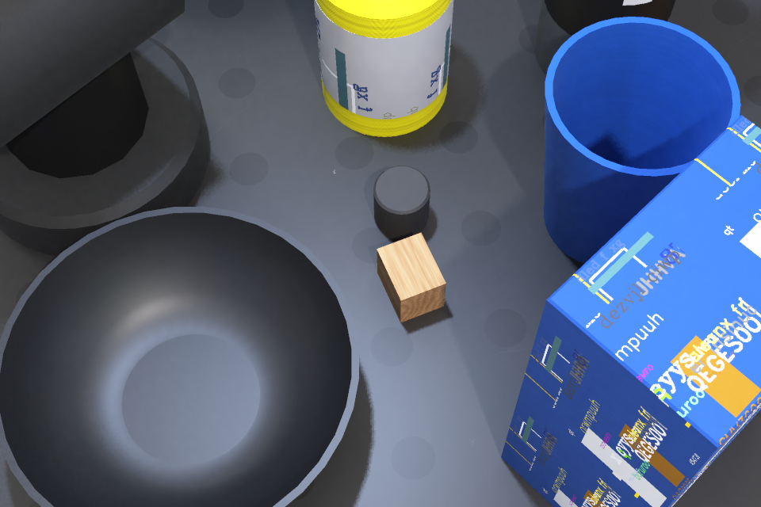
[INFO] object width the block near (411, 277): 24 mm.
